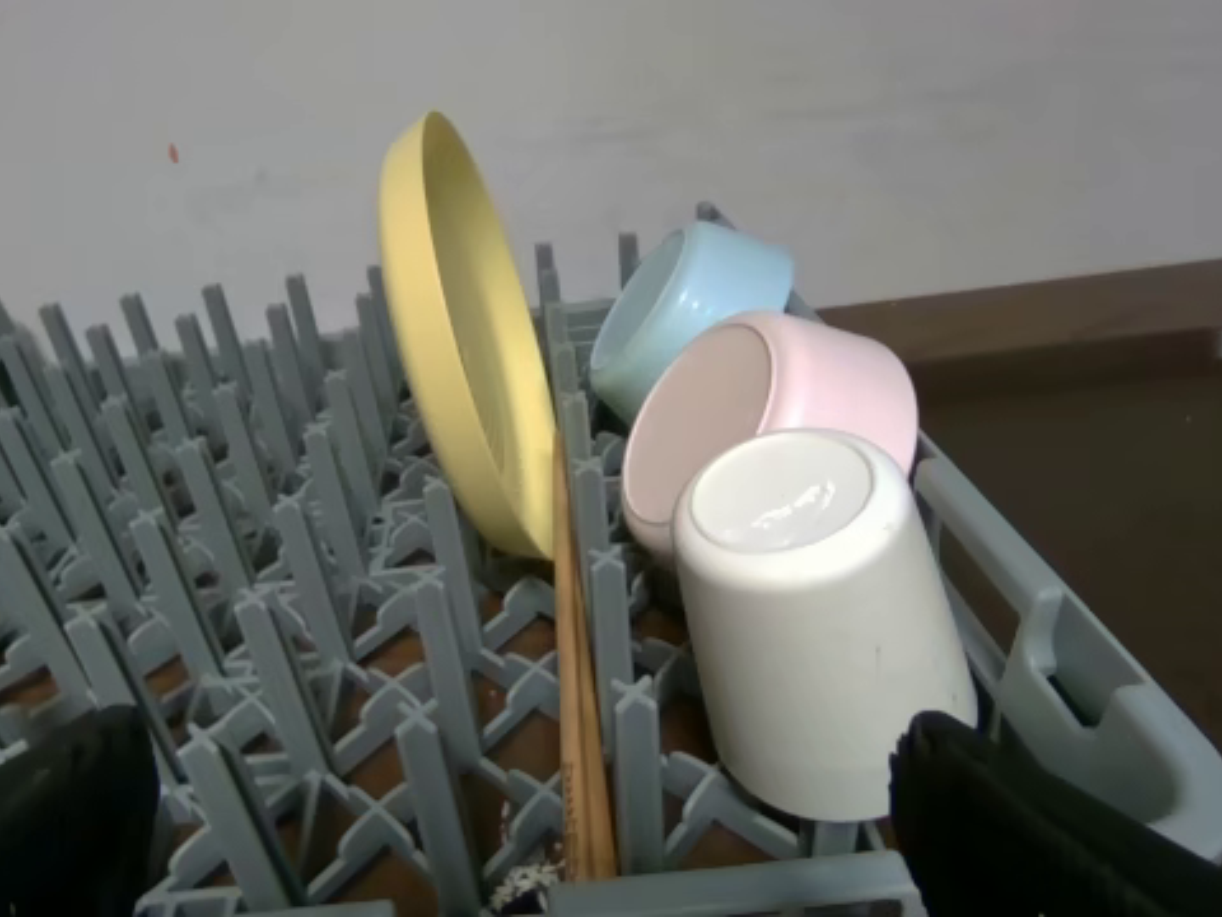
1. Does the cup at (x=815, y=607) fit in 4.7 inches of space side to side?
Yep
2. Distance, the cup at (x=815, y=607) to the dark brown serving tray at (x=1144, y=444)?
13.5 inches
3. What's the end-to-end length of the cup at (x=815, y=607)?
4.1 inches
